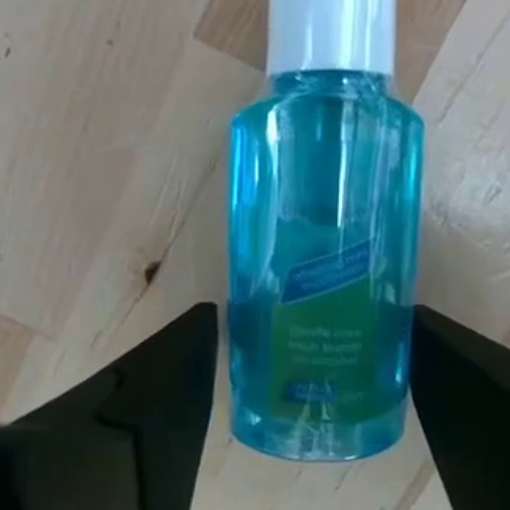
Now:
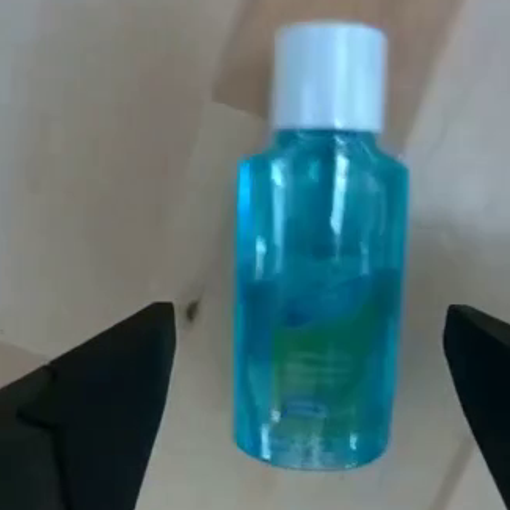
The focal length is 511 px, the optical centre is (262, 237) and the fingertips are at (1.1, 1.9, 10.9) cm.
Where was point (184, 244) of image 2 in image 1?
[151, 197]
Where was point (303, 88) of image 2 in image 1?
[306, 24]
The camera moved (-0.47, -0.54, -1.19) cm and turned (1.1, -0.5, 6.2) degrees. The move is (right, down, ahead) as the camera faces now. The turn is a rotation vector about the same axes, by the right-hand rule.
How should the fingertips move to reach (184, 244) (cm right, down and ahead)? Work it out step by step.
Same point in image 1: (151, 197)
Lens distortion: small
Without the rotation = (151, 197) rotated by (-1.1, 0.5, -6.2) degrees = (153, 219)
Parallax in x = 153 - 184 = -31 px
Pixels from centre = 153 - 262 = -109 px
Depth = (focal length × move right - pixels from centre × move ahead) / parallax = (511 × (-0.47) - (-109) × (-1.19)) / (-31) = (-240.17 - 129.71) / (-31) = -369.88 / (-31) = 11.9 cm
Right of the camera = (x - centre x) × depth / focal length = (184 - 262) × 11.9 / 511 = -1.8 cm
Down from the camera = (y - centre y) × depth / focal length = (244 - 237) × 11.9 / 511 = 0.2 cm
Offset = (right, down, depth) - fingertips = (-1.8, 0.2, 11.9) - (1.1, 1.9, 10.9) = (-2.9, -1.7, 1.0) cm
If I closed now, would that point be between the fingertips? no
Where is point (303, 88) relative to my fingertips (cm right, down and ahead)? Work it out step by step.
Same point in image 1: (306, 24)
Lens distortion: small
Without the rotation = (306, 24) rotated by (-1.1, 0.5, -6.2) degrees = (288, 32)
Parallax in y = 32 - 88 = -56 px
Pixels from centre = 32 - 237 = -205 px
Depth = (focal length × move down - pixels from centre × move ahead) / parallax = (511 × (-0.54) - (-205) × (-1.19)) / (-56) = (-275.94 - 243.95) / (-56) = -519.89 / (-56) = 9.3 cm
Right of the camera = (x - centre x) × depth / focal length = (303 - 262) × 9.3 / 511 = 0.7 cm
Down from the camera = (y - centre y) × depth / focal length = (88 - 237) × 9.3 / 511 = -2.7 cm
Offset = (right, down, depth) - fingertips = (0.7, -2.7, 9.3) - (1.1, 1.9, 10.9) = (-0.4, -4.6, -1.6) cm
If I closed now, would that point be between the fingertips? no
